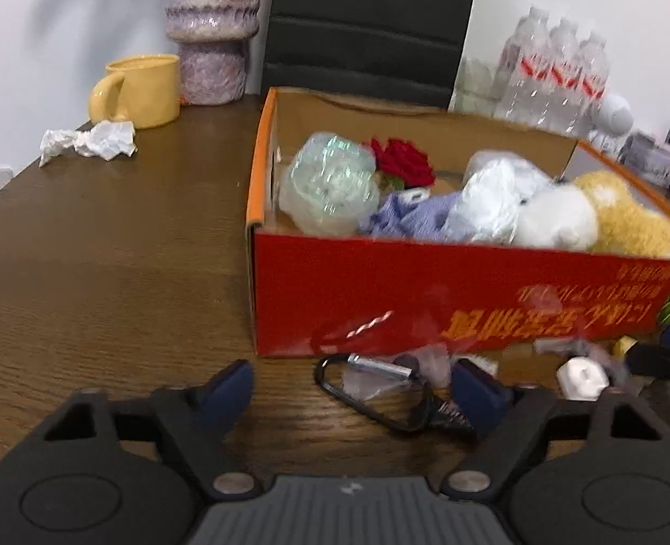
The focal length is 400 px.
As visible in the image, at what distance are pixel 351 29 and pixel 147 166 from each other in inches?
11.91

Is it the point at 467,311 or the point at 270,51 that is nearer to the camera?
the point at 467,311

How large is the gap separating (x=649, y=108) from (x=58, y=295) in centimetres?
95.4

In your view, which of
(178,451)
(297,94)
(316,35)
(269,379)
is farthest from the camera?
(316,35)

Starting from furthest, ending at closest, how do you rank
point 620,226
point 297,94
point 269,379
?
1. point 297,94
2. point 620,226
3. point 269,379

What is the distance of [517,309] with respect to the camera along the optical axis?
0.181 m

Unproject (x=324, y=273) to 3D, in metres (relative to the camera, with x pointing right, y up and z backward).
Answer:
(-0.004, 0.000, -0.154)

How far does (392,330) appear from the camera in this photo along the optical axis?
18.0 centimetres

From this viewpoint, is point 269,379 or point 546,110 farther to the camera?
point 546,110

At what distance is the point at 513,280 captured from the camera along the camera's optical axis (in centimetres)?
16.7

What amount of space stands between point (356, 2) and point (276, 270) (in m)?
0.431

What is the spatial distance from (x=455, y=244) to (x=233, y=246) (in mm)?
152

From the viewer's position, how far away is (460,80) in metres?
0.553

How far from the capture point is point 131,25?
1.649ft

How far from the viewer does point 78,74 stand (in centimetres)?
53.9

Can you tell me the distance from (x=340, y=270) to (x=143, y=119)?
381 millimetres

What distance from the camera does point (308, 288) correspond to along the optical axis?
0.158 meters

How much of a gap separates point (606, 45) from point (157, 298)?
2.578 feet

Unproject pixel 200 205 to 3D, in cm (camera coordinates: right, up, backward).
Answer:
(-10.2, 5.0, -29.0)

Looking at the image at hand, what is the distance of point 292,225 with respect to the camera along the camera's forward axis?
258mm

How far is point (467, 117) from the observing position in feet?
1.124

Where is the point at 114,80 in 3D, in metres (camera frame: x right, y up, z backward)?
(-0.243, 0.206, -0.354)
